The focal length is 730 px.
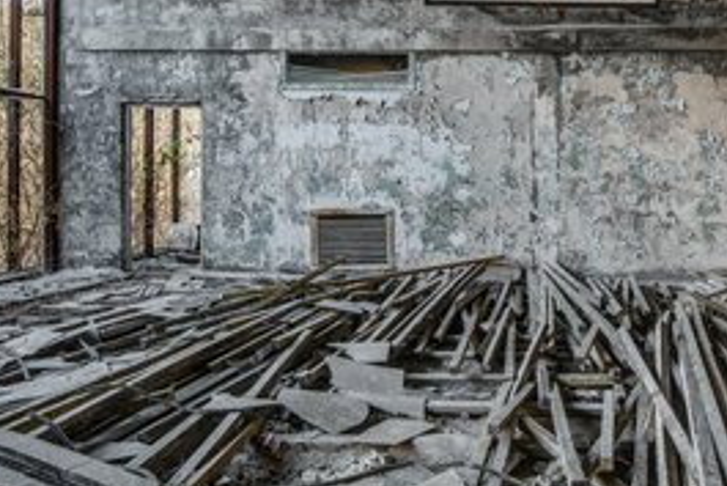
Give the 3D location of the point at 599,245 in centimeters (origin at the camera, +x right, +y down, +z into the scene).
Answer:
(221, 4, 659)

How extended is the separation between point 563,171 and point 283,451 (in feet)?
14.1

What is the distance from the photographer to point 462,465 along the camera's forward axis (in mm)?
2899

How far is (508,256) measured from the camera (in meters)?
6.82

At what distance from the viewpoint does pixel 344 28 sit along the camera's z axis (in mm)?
7056

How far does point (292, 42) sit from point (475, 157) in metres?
2.06

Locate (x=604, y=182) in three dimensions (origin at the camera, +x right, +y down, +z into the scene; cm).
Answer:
(226, -56, 655)

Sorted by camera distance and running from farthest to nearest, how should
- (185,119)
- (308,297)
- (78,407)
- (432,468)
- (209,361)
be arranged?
1. (185,119)
2. (308,297)
3. (209,361)
4. (78,407)
5. (432,468)

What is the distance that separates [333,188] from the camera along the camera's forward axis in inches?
283

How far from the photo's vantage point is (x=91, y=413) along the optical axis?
347cm

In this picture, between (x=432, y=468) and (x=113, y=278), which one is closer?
(x=432, y=468)

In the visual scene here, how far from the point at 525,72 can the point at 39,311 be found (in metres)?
4.28

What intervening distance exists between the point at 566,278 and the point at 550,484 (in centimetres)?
327

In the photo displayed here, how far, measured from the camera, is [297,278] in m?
6.52

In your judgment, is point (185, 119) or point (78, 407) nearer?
point (78, 407)

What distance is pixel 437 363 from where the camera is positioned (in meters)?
4.18

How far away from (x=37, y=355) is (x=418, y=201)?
3422mm

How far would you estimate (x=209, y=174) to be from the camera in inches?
294

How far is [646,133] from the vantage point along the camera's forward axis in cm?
642

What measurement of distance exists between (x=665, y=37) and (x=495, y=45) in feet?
5.28

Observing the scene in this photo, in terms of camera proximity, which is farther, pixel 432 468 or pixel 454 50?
pixel 454 50

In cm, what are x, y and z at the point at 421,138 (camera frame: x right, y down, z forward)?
(57, -99, 695)

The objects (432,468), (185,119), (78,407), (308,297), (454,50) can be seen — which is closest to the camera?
(432,468)
